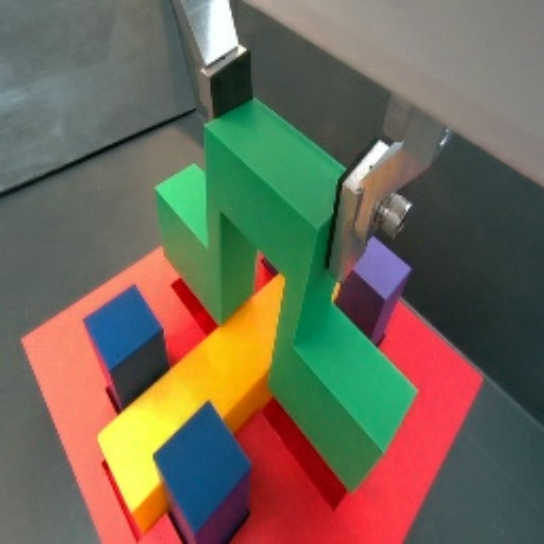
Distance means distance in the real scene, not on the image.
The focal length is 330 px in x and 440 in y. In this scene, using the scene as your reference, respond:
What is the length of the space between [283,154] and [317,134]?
26.7cm

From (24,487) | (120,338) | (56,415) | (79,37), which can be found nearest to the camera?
(120,338)

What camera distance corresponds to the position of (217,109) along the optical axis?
134 millimetres

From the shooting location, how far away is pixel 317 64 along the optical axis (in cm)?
35.4

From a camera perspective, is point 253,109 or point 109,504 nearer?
point 253,109

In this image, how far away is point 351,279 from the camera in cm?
20.8

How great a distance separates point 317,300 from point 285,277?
19 millimetres

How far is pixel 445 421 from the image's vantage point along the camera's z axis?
0.215 m

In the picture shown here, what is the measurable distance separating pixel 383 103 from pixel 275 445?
25.4 centimetres

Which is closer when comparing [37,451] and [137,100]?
[37,451]

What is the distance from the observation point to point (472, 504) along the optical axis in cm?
24.1

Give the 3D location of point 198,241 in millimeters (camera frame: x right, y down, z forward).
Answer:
(-35, -12, 174)

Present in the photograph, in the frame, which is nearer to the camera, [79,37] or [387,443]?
[387,443]

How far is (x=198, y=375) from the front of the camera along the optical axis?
0.622ft

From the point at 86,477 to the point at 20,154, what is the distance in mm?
334

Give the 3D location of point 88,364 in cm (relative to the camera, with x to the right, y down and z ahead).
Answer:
(-11.8, 4.6, 21.8)

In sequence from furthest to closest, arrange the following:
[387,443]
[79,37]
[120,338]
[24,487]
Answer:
[79,37], [24,487], [120,338], [387,443]

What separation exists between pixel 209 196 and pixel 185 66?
418mm

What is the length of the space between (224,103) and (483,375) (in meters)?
0.298

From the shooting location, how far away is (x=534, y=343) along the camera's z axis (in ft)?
0.885

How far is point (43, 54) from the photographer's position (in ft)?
1.325

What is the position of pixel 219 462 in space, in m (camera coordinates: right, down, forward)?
(-0.019, 0.060, 0.139)

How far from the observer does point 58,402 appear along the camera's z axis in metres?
0.203
